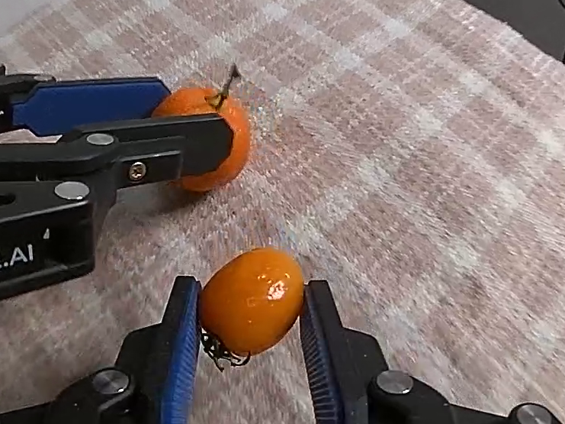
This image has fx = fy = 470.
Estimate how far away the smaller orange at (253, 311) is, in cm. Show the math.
True size ≈ 2.3 cm
Edge pixels: (223, 265), (275, 344)
Size in pixels = √((275 - 223)² + (344 - 265)²) = 95 px
Distance from the camera = focal length × true size / size in pixels = 470 × 2.3 / 95 = 11.4 cm
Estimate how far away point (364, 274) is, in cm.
16.2
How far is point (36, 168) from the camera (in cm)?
9.5
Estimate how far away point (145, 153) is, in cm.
12.1
